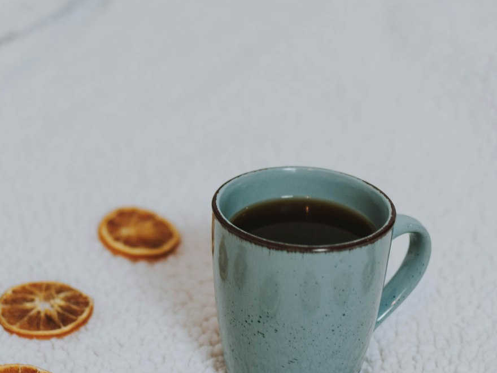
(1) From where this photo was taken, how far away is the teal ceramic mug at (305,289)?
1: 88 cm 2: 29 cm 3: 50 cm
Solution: 3
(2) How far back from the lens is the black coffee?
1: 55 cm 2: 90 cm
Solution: 1
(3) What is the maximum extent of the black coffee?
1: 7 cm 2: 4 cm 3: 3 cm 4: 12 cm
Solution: 1
